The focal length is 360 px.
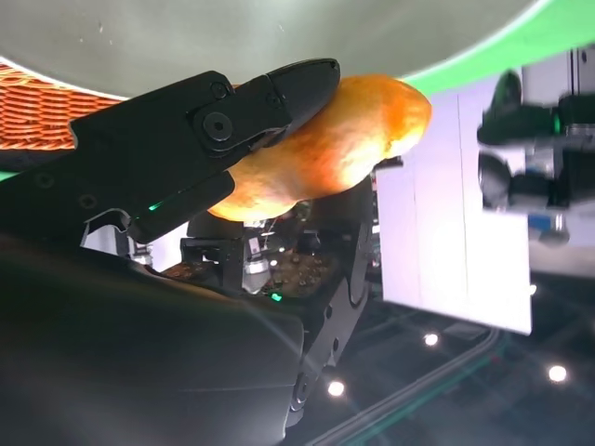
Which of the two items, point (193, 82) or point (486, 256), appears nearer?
point (193, 82)

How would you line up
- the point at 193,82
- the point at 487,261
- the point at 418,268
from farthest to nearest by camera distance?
1. the point at 418,268
2. the point at 487,261
3. the point at 193,82

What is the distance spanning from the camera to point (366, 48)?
0.219m

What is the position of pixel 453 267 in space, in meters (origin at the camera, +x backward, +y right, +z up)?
(-2.287, 0.956, -0.285)

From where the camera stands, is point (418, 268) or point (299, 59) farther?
point (418, 268)

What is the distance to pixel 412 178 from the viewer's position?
2.584 metres

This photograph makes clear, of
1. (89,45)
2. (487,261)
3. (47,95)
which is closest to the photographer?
(89,45)

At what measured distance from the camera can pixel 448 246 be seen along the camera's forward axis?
231.8 centimetres

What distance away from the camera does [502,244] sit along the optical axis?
202.9 cm

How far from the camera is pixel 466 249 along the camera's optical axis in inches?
87.27

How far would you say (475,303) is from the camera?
2.160 m

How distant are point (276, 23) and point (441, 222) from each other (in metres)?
2.342

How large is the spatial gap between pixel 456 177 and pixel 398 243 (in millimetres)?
645

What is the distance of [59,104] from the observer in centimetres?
31.0

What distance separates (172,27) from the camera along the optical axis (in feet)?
0.691

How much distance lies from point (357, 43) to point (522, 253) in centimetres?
208.6

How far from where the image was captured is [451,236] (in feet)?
7.569

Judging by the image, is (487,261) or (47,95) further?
(487,261)

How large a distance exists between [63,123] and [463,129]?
7.648 ft

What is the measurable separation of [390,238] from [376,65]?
260.3 cm

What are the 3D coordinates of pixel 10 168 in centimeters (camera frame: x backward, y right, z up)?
(-64.5, -52.8, 9.7)

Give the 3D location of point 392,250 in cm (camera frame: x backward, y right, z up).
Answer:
(-271.2, 67.5, -21.1)

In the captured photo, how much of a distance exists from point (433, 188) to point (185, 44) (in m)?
2.412
